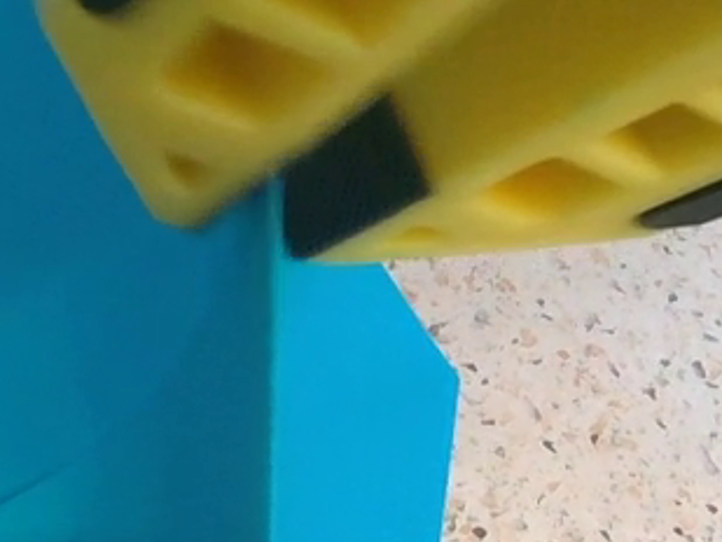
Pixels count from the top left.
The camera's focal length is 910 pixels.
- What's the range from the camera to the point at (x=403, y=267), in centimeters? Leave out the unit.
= 18
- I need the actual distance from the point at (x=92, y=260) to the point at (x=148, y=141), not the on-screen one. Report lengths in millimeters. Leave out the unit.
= 89
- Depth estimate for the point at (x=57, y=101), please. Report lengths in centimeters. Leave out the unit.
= 17
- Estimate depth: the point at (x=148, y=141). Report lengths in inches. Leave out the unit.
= 3
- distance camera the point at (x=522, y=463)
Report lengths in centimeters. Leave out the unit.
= 16
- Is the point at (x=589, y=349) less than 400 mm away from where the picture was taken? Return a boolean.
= true
